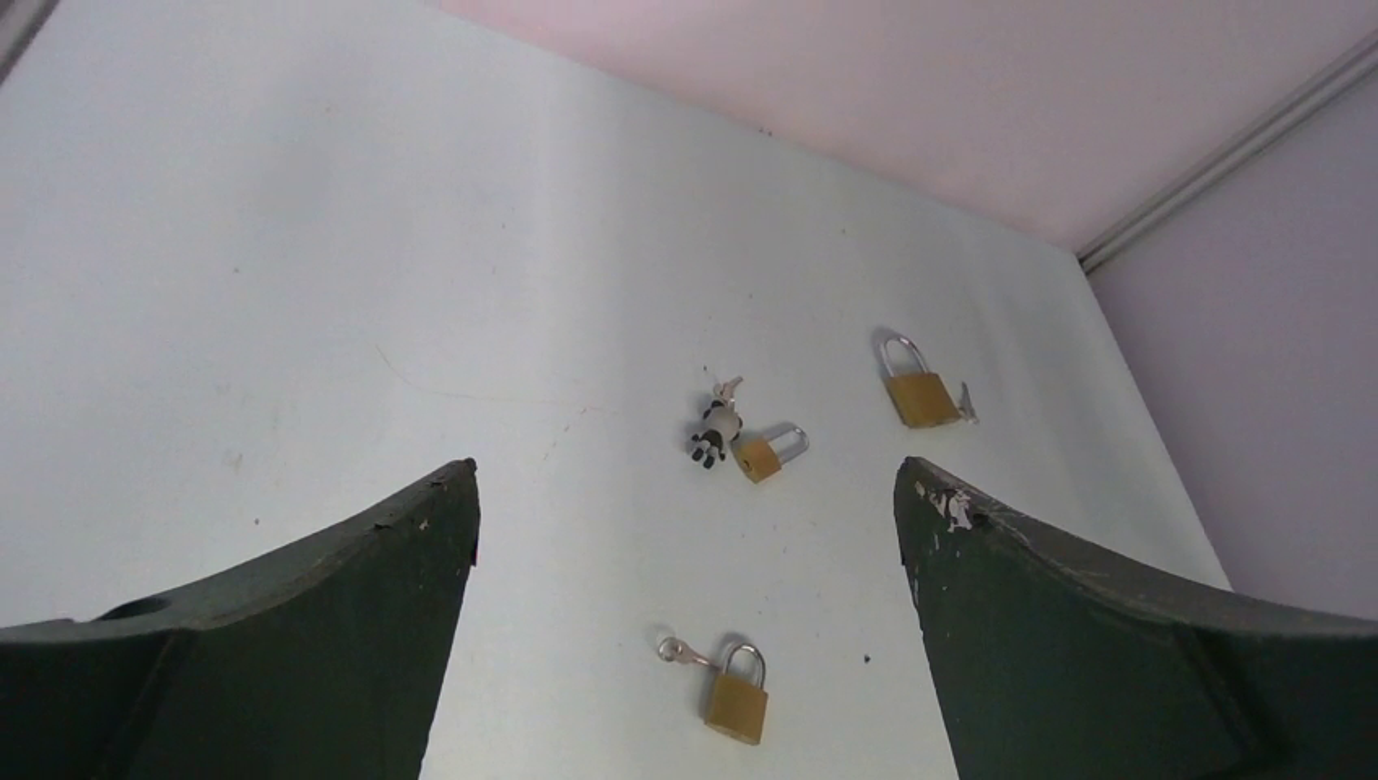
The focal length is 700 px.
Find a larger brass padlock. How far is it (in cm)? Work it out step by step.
Location: (733, 719)
Edge pixels: (713, 684), (767, 699)
Span in the image = sqrt((767 - 713)**2 + (699 - 684)**2) = 56 px
Physical span ~ 3.5 cm
Depth = focal length * physical span / span in the image = 700 * 3.5 / 56 = 43.8 cm
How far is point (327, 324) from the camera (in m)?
0.437
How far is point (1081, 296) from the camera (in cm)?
93.9
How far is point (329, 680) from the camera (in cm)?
8.7
